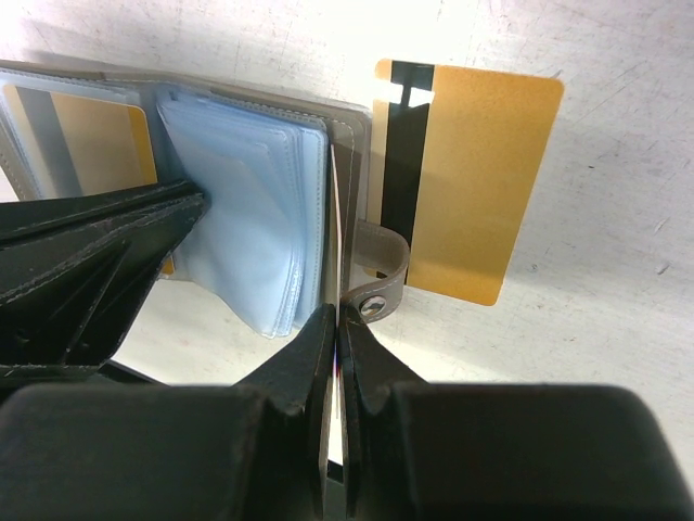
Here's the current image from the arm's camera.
Estimate the distance that separates the spot at pixel (179, 340) and the spot at pixel (651, 168). In inches, please. Just the number.
10.2

Is the distance from the camera to the spot at pixel (524, 465) smaller than the distance from the camera to the spot at pixel (621, 257)?
Yep

14 inches: is the spot at pixel (208, 170) farther than that from the camera?
Nope

